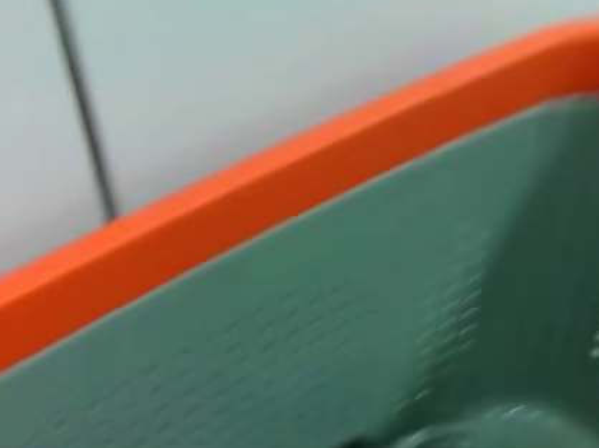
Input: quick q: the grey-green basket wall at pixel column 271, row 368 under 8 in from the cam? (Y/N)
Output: N
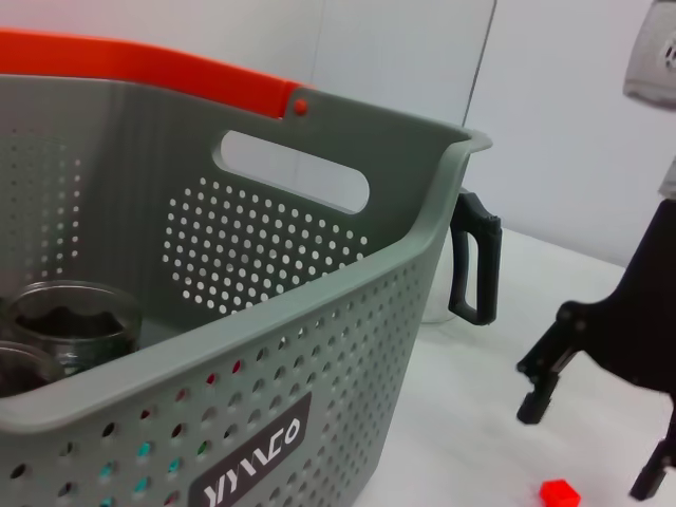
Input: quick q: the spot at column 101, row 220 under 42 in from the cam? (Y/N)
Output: Y
